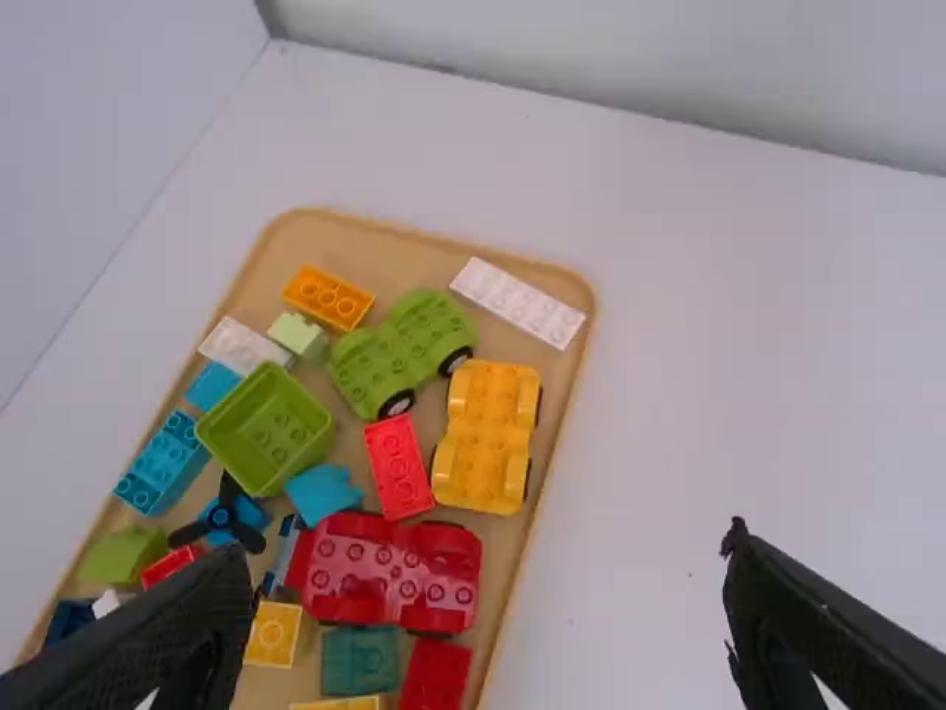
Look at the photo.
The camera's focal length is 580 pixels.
How big is the white plate at pixel (518, 305) along its longest side, in centimetres?
9.5cm

Now determine: the green bin-shaped block at pixel (268, 431) or the yellow block at pixel (274, 636), which is farther from the camera?
the green bin-shaped block

the depth at the orange brick at pixel (328, 299), in centimetres?
40.9cm

Quick check: how far is the orange brick at pixel (328, 299) from the yellow block at pixel (274, 636), in centimetres?
21.6cm

